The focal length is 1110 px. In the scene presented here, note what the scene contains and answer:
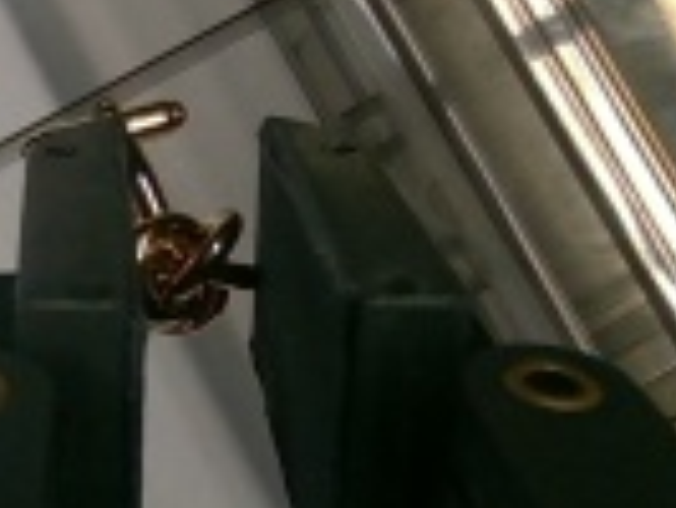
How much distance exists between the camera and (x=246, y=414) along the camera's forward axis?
232 millimetres

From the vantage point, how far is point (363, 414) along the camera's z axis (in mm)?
77

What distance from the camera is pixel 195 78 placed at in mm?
230

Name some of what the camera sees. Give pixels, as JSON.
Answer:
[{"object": "small gold earring", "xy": [175, 261]}]

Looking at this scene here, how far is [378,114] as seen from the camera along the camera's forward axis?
6.94 inches

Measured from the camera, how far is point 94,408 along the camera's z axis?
2.93 inches

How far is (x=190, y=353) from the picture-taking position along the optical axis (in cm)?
23.0

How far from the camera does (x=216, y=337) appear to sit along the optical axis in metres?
0.23

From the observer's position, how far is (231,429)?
0.759 feet
